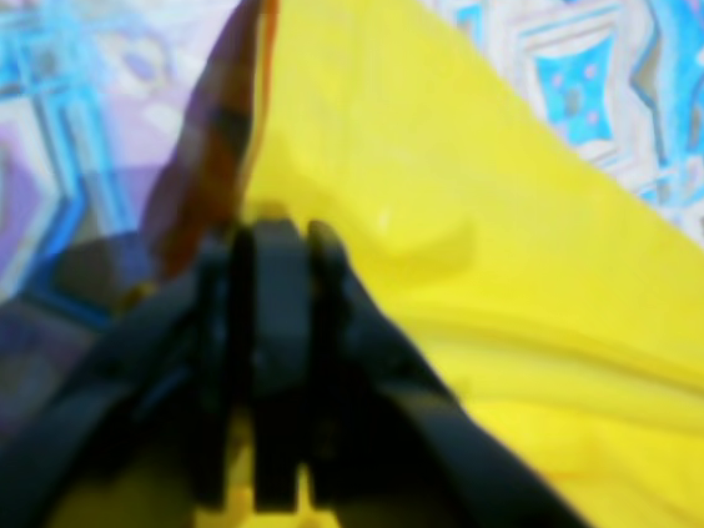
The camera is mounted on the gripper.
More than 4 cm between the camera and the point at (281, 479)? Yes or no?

yes

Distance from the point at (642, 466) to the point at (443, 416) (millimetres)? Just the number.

155

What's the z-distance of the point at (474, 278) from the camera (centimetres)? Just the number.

17.0

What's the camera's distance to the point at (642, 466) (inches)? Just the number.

8.2

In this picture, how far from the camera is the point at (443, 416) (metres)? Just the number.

0.079

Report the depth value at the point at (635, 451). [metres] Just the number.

0.205

